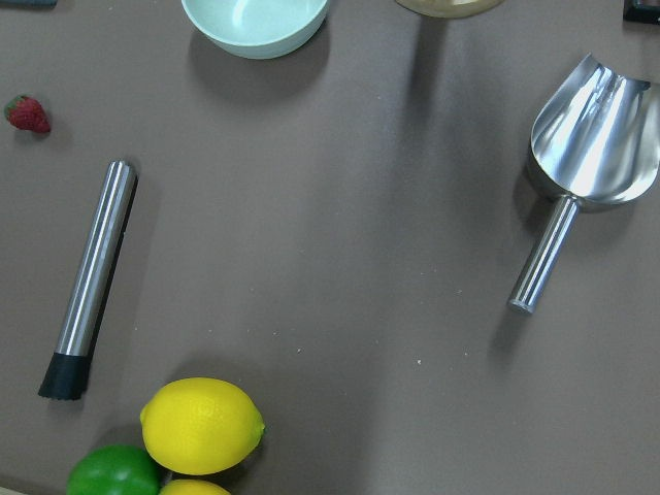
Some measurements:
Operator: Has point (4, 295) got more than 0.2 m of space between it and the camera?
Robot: yes
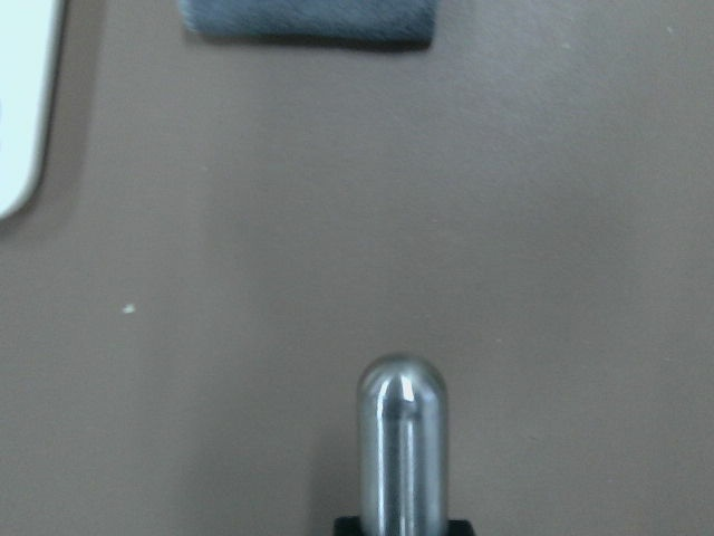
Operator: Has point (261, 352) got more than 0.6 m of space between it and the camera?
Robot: no
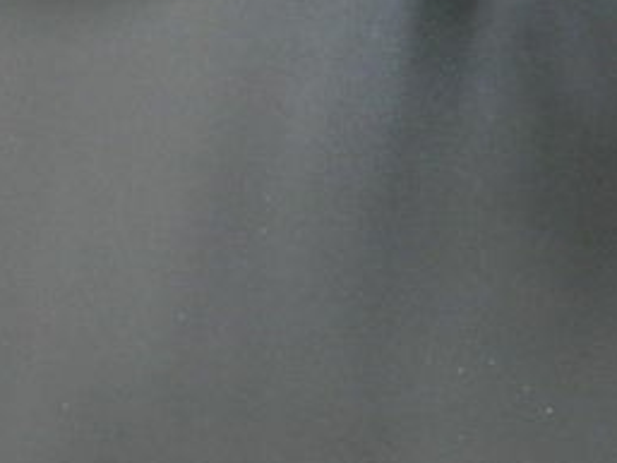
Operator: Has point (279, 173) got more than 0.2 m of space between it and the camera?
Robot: yes
